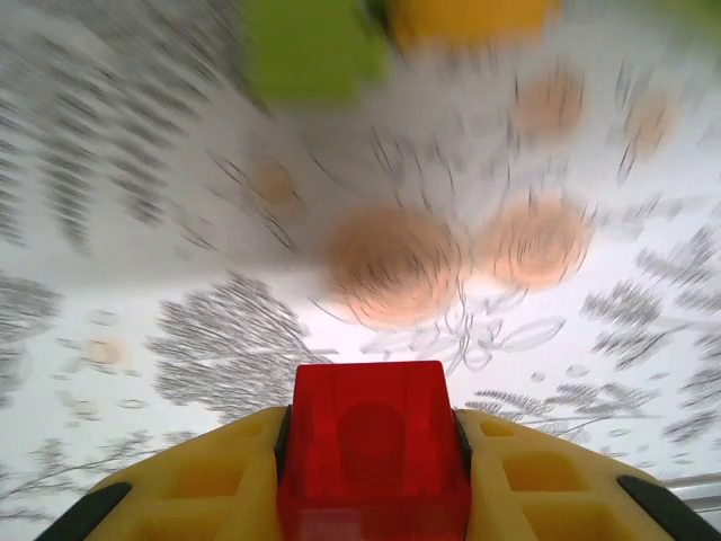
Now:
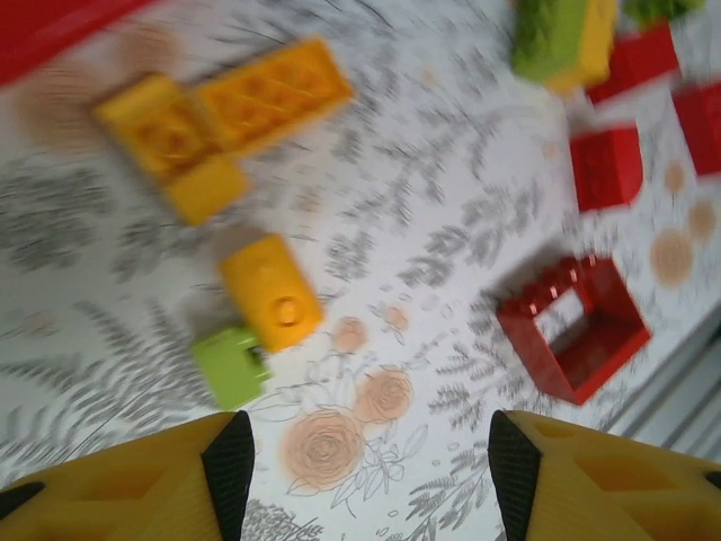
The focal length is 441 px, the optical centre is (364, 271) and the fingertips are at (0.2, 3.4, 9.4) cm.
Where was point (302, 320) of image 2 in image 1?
out of view
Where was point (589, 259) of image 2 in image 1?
out of view
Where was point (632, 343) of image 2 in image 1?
out of view
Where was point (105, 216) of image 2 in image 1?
out of view
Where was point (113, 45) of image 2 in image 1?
out of view
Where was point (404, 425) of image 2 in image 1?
[533, 305]
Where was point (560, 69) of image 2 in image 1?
out of view
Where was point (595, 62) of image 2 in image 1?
out of view
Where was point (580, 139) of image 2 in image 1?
out of view
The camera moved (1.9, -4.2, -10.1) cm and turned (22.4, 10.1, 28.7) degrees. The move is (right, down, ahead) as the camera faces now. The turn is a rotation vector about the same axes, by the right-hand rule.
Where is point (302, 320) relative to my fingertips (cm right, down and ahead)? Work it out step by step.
Same point in image 1: out of view, so can't triangulate
Depth ≈ 18.8 cm
Right of the camera = (x − centre x) × depth ÷ focal length = (302 − 364) × 18.8 ÷ 441 = -2.6 cm
Down from the camera = (y − centre y) × depth ÷ focal length = (320 − 271) × 18.8 ÷ 441 = 2.1 cm
From the fingertips = (right, down, depth) − fingertips = (-2.6, 2.1, 18.8) − (0.2, 3.4, 9.4) = (-2.8, -1.3, 9.4) cm
If I closed now, would that point be between the fingertips? no
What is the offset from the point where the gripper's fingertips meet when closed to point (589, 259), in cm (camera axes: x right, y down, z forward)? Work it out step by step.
Same point in image 1: out of view, so can't triangulate
Depth ≈ 24.3 cm
Right of the camera ≈ 12.6 cm
Down from the camera ≈ -0.6 cm
From the fingertips = (right, down, depth) − fingertips = (12.6, -0.6, 24.3) − (0.2, 3.4, 9.4) = (12.4, -4.0, 14.9) cm
If I closed now, would that point be between the fingertips? no
